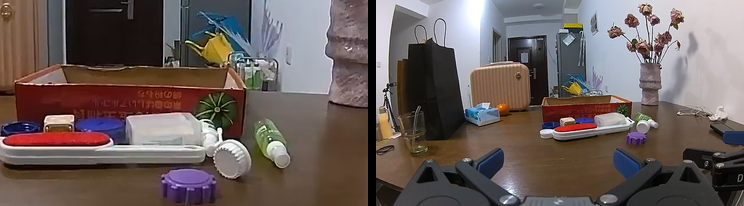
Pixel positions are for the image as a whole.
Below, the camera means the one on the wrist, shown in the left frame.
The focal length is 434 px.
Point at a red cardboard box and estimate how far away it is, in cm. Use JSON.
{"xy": [126, 102], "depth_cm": 60.2}
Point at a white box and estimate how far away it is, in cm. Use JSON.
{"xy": [164, 129], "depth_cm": 51.6}
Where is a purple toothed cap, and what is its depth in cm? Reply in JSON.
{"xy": [188, 186], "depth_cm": 39.2}
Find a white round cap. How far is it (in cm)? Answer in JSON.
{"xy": [232, 158], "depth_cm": 43.4}
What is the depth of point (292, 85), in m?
2.07
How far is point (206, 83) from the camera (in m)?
0.80
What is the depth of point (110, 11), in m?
5.14
